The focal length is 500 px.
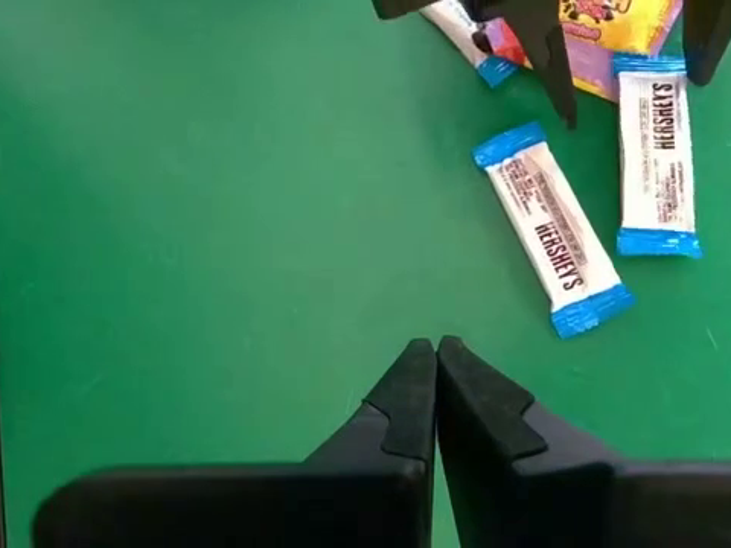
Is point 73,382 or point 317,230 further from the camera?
point 73,382

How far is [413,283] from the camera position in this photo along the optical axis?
0.230 m

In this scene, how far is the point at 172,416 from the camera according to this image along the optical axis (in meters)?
0.252

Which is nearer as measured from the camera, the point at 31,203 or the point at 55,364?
the point at 55,364

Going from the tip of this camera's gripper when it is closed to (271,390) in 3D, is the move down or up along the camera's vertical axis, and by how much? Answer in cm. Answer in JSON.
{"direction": "down", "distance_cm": 3.8}

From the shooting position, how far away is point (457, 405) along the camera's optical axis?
3.07 inches

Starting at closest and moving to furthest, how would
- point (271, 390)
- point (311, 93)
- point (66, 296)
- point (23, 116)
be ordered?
point (271, 390)
point (311, 93)
point (66, 296)
point (23, 116)

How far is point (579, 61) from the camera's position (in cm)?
21.8

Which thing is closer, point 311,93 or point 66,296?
point 311,93

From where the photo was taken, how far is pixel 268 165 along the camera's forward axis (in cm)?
26.2

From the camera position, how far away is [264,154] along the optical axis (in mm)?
264

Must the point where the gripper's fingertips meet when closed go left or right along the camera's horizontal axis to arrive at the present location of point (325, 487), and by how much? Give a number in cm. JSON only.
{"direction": "left", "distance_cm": 1.9}

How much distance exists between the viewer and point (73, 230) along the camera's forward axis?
0.289 m

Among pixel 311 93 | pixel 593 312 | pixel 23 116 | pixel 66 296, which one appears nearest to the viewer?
pixel 593 312

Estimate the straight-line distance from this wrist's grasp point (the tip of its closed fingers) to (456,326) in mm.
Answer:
115

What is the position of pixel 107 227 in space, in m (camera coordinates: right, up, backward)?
(-0.145, 0.026, -0.283)

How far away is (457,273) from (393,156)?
6.7 centimetres

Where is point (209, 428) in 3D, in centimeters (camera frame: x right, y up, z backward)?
(-7.6, -7.6, -24.5)

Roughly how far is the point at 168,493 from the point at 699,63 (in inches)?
9.48

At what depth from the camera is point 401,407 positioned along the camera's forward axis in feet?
0.230

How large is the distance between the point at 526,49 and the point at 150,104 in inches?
8.45

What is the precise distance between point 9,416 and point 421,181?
0.845ft

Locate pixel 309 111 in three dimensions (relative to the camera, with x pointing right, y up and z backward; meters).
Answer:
(-0.029, 0.085, -0.261)

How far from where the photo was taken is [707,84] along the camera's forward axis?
209mm

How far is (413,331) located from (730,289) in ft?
0.437

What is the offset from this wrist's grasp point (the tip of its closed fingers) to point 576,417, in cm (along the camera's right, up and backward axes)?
(7.2, -4.2, -9.3)

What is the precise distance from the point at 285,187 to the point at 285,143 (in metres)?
0.025
